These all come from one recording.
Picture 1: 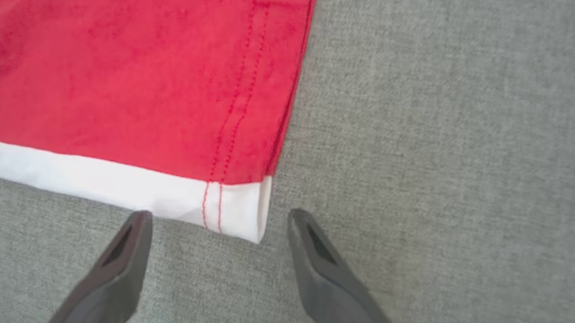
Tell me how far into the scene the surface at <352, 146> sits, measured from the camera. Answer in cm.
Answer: approximately 10.7 centimeters
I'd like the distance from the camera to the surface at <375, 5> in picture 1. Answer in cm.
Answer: approximately 11.7 centimeters
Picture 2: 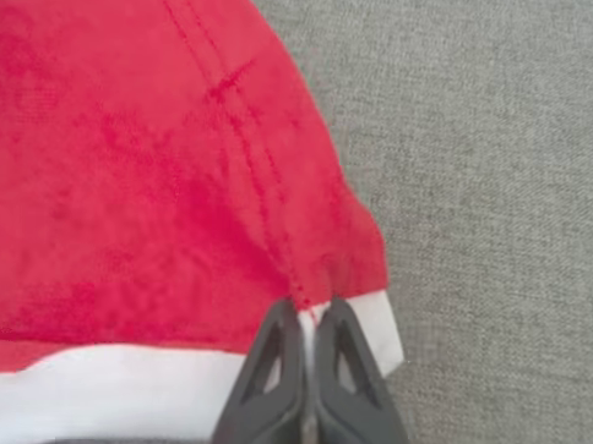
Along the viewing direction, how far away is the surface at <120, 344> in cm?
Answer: approximately 12.4 centimeters
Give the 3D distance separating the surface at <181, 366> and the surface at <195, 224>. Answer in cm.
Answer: approximately 3.3 centimeters
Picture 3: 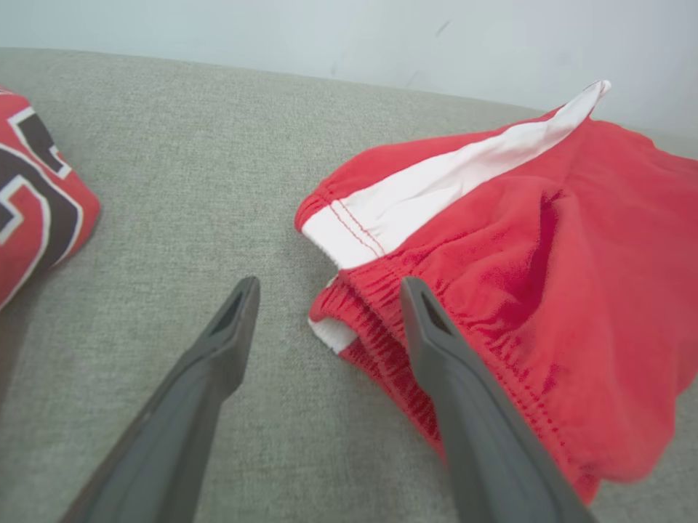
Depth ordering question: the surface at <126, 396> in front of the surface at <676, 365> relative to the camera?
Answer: yes
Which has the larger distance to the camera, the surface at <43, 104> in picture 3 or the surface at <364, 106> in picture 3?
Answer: the surface at <364, 106> in picture 3
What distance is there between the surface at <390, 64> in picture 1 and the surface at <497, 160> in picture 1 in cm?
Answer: approximately 4.1 centimeters
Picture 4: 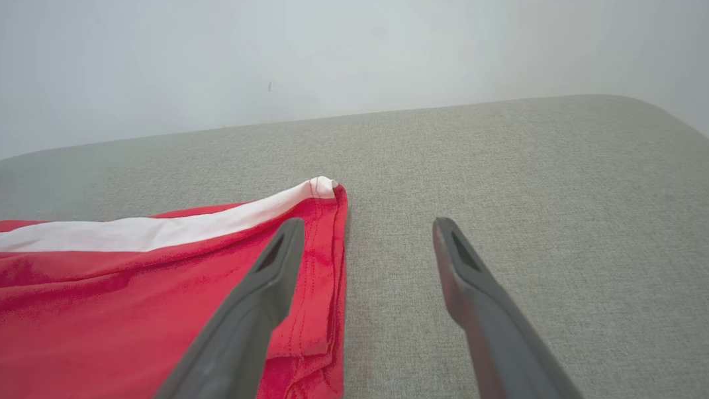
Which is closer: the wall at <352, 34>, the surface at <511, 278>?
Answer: the surface at <511, 278>
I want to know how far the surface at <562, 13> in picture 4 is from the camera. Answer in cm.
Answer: approximately 46.4 centimeters
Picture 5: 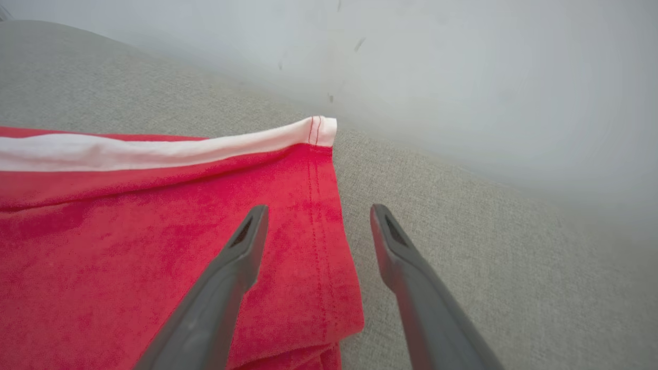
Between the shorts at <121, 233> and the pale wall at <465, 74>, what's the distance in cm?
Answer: approximately 32.9 centimeters
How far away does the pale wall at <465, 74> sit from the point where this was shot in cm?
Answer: approximately 27.8 centimeters
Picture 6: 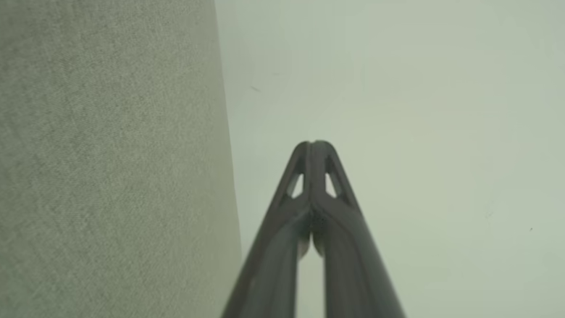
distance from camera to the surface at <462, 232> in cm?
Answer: approximately 73.2 centimeters
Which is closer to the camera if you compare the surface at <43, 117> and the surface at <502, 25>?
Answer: the surface at <43, 117>
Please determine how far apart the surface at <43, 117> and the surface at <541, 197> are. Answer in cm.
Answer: approximately 78.6 centimeters
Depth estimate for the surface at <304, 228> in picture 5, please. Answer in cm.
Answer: approximately 14.8 centimeters
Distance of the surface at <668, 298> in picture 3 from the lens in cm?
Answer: approximately 16.2 centimeters
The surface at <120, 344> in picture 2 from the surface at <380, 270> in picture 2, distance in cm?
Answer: approximately 5.5 centimeters
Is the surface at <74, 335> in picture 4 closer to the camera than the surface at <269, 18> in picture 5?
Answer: yes
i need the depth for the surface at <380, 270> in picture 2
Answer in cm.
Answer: approximately 12.6 centimeters
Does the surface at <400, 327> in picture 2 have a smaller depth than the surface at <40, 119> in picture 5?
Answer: yes
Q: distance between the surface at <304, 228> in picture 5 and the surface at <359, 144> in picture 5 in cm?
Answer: approximately 10.9 centimeters
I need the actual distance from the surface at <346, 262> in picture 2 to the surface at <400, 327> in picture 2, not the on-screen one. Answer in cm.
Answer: approximately 2.0 centimeters
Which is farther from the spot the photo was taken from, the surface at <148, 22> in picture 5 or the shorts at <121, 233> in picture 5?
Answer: the surface at <148, 22> in picture 5
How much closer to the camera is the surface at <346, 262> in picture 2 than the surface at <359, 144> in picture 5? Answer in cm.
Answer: 11.0 centimeters
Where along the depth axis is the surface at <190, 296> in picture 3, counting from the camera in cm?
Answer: approximately 12.4 centimeters
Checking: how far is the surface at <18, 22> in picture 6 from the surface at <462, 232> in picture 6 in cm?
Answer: approximately 79.3 centimeters
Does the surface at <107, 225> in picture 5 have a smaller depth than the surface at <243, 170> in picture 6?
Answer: yes
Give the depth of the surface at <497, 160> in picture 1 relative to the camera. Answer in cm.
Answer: approximately 10.6 centimeters
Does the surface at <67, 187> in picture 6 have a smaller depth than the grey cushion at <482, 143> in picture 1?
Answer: no
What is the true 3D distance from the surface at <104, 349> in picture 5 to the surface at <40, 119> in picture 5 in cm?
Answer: approximately 19.5 centimeters
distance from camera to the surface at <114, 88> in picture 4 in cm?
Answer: approximately 62.0 centimeters
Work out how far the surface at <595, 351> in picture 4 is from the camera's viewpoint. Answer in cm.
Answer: approximately 15.6 centimeters
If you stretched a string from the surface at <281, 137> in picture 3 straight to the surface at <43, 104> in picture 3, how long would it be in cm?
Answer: approximately 12.9 centimeters
